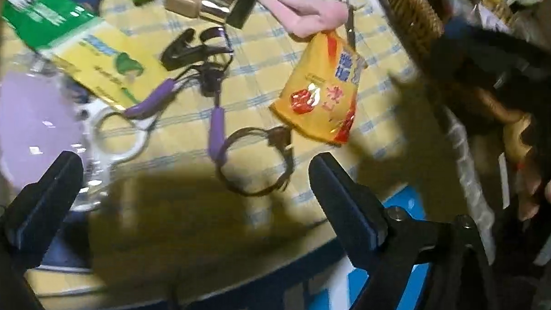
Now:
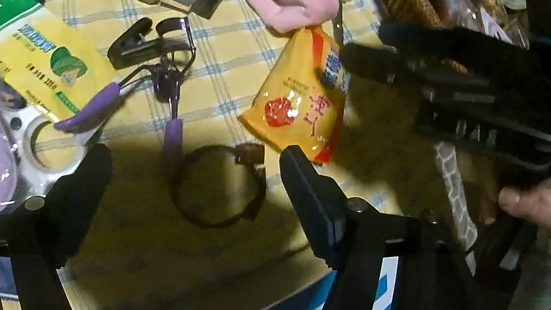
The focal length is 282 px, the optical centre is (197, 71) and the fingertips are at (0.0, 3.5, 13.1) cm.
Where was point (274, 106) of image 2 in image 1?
[298, 96]
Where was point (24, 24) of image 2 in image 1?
[87, 34]
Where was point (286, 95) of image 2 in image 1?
[307, 87]
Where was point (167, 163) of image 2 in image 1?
[212, 145]
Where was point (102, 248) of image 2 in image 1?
[160, 217]
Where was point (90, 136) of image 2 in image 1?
[149, 123]
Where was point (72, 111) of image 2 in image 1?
[134, 103]
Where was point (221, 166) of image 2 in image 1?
[257, 147]
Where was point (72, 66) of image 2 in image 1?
[132, 68]
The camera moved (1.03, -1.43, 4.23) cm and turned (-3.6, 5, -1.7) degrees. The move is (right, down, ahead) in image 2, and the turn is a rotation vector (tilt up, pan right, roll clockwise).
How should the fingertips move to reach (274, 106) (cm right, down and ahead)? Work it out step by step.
Match in image 1: (298, 96)
Lens distortion: small
Corrected for the turn = (298, 96) rotated by (3.6, -5, 1.7) degrees = (270, 80)
Parallax in y = 80 - 106 = -26 px
Pixels from centre = 80 - 71 = 9 px
Depth = (focal length · move down - pixels from centre · move ahead) / parallax = (282 · (-1.43) - 9 · 4.23) / (-26) = (-403.26 - 38.07) / (-26) = -441.33 / (-26) = 17.0 cm
Right of the camera ≈ 4.8 cm
Down from the camera ≈ 2.1 cm
Offset = (right, down, depth) - fingertips = (4.8, 2.1, 17.0) - (0.0, 3.5, 13.1) = (4.8, -1.4, 3.9) cm
Would closing now pinch that exact spot? no
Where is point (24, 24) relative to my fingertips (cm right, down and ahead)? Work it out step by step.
Match in image 1: (87, 34)
Lens distortion: too large to triangulate
Estimated depth ≈ 16.3 cm
Right of the camera ≈ -11.7 cm
Down from the camera ≈ -3.2 cm
Offset = (right, down, depth) - fingertips = (-11.7, -3.2, 16.3) - (0.0, 3.5, 13.1) = (-11.7, -6.7, 3.2) cm
Would closing now pinch that exact spot? no
